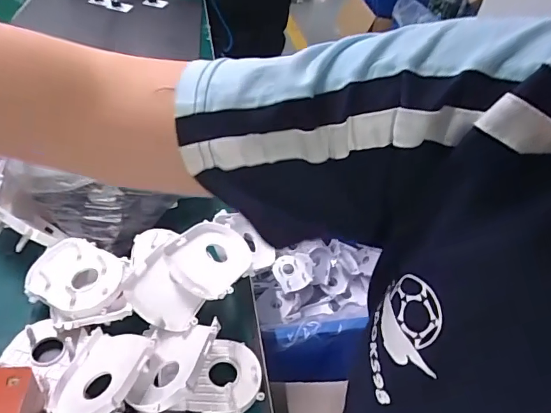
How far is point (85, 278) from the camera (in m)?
0.397
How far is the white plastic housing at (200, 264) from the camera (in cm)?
42.5
